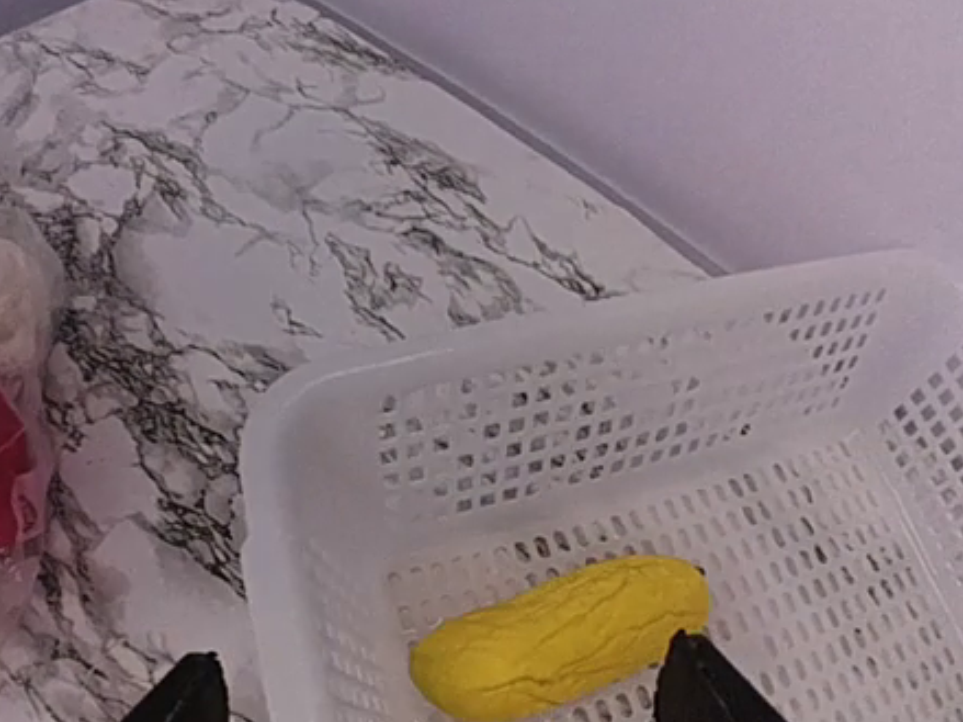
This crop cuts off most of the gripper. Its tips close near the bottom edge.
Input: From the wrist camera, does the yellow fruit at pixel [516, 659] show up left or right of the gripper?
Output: Right.
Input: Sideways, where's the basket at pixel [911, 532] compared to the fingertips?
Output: 25.4 cm to the right.
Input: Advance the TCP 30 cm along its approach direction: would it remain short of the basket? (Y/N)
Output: N.
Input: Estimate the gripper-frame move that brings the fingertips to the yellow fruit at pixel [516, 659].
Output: 3.1 cm to the right, then 13.0 cm down, then 10.5 cm forward.
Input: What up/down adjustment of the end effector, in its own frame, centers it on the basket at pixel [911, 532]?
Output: 16.2 cm down.
